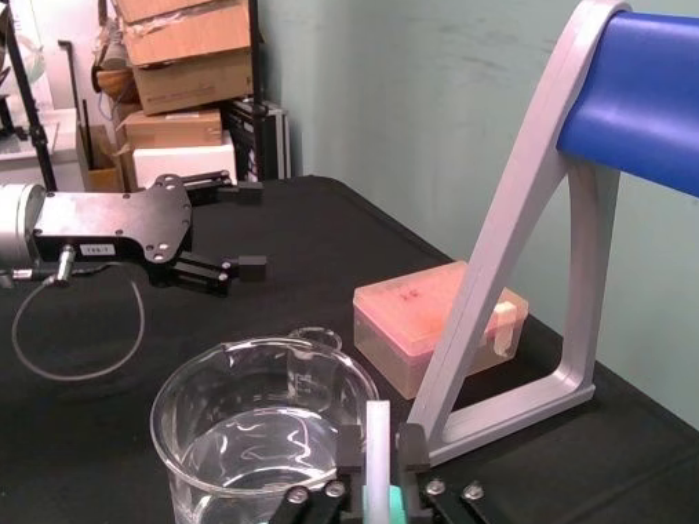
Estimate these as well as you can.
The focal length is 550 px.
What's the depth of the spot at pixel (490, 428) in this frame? About 364 mm.
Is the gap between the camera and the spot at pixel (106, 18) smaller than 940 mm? No.
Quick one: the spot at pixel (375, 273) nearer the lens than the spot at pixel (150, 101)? Yes.
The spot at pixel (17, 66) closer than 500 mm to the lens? No.
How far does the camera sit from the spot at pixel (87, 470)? About 342 mm.
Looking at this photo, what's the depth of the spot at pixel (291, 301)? About 529 mm.
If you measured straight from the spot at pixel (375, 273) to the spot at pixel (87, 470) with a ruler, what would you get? About 332 mm.
